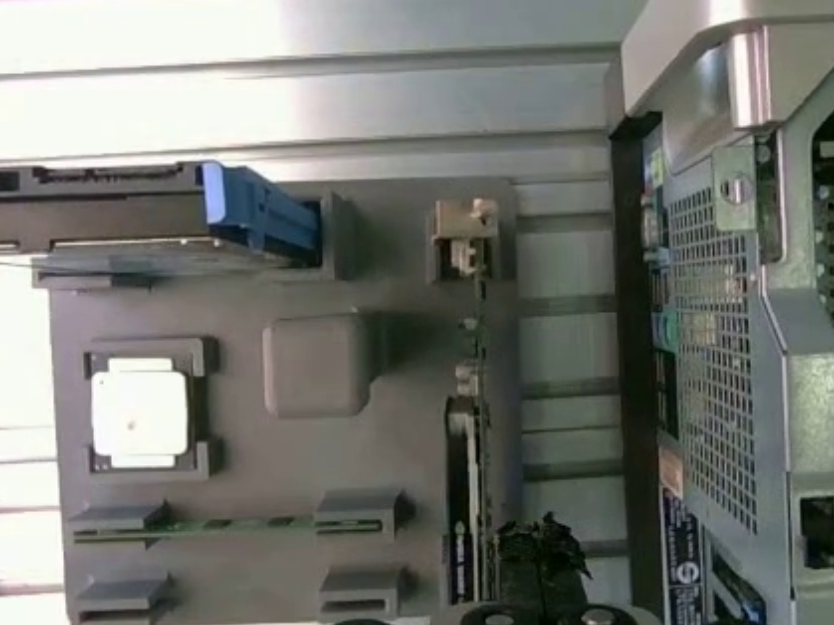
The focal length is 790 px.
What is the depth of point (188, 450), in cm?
35.3
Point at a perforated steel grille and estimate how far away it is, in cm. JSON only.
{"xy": [707, 257], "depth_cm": 27.2}
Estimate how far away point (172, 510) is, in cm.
36.6
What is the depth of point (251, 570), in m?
0.368
